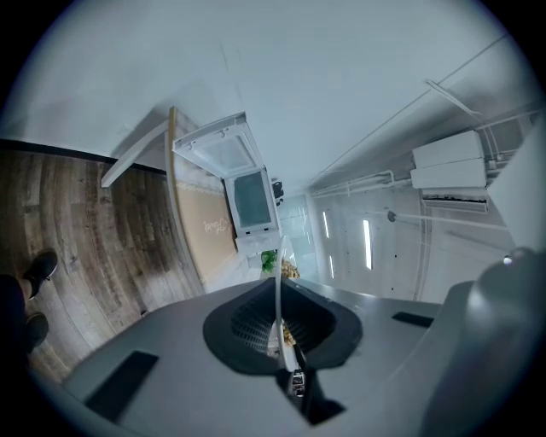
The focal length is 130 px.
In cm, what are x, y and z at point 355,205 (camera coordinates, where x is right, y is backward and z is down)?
(263.7, -378.9, -37.7)

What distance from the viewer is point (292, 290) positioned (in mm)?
86

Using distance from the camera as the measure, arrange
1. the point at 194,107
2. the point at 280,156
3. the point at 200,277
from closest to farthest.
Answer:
the point at 200,277
the point at 194,107
the point at 280,156

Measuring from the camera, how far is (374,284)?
3133 millimetres

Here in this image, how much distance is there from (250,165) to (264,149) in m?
0.71

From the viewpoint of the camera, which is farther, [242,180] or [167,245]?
[167,245]

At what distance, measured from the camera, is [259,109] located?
590 mm

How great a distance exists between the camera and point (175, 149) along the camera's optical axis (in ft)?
0.99

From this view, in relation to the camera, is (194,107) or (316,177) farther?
(316,177)

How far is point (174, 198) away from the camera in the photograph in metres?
0.34

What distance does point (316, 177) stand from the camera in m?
3.18

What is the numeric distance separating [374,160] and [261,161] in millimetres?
2776

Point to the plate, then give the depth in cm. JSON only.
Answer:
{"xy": [277, 289], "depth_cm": 9.8}

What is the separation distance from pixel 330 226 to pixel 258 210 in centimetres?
504.2

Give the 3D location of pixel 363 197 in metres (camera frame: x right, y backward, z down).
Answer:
(2.627, -3.323, -0.566)

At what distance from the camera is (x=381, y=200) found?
2620mm

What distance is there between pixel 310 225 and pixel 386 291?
12.198 feet

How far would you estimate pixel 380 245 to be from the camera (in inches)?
111.06
